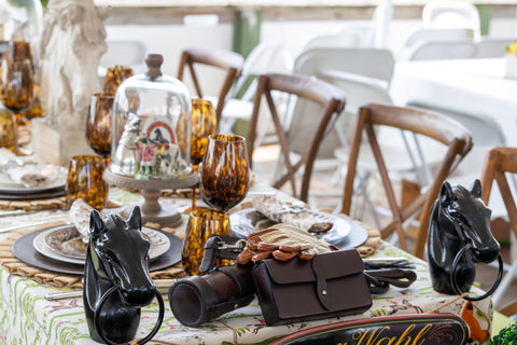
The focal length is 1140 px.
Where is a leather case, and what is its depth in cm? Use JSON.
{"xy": [311, 287], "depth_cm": 200.2}
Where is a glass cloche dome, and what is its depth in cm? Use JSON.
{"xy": [152, 126], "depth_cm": 244.0}
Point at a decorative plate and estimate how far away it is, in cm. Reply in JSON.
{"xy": [77, 247], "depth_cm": 224.4}
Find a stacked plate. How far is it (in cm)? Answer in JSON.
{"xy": [332, 236], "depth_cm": 235.3}
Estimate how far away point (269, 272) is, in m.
1.97
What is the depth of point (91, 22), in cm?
288.5
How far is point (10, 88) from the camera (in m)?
2.94
